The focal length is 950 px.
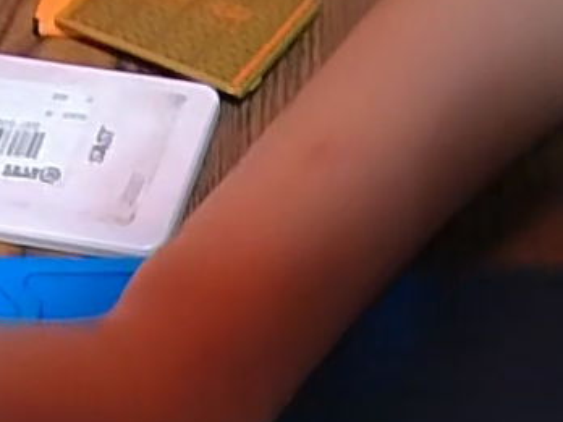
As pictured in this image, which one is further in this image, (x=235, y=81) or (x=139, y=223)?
(x=235, y=81)

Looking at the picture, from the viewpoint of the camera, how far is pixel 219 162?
298 mm

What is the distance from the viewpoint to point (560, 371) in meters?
0.256

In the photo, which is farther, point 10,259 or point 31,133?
point 31,133

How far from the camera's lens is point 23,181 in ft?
0.931

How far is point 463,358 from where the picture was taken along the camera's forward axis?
25.1 cm

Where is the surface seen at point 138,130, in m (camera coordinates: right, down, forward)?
(-0.044, -0.024, 0.298)

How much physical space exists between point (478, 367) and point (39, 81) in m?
0.166

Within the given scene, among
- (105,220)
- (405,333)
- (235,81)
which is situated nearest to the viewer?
(405,333)

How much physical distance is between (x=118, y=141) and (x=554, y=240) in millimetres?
137

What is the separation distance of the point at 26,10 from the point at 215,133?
0.306ft

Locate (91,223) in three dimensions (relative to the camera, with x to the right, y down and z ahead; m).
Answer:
(-0.054, 0.004, 0.273)

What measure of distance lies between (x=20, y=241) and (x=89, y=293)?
3.0 cm

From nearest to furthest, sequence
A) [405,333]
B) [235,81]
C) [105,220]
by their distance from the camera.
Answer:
[405,333]
[105,220]
[235,81]

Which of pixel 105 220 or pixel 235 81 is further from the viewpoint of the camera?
pixel 235 81

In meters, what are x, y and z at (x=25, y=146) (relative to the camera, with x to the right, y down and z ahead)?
(-0.078, -0.019, 0.294)

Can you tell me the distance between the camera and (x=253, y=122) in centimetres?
31.0

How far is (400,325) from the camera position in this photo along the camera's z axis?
24.9 cm

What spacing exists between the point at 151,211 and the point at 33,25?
0.105 meters

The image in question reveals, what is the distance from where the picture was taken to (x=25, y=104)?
30.4 cm

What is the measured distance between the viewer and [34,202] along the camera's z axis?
27.9 centimetres

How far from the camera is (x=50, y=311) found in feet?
0.848
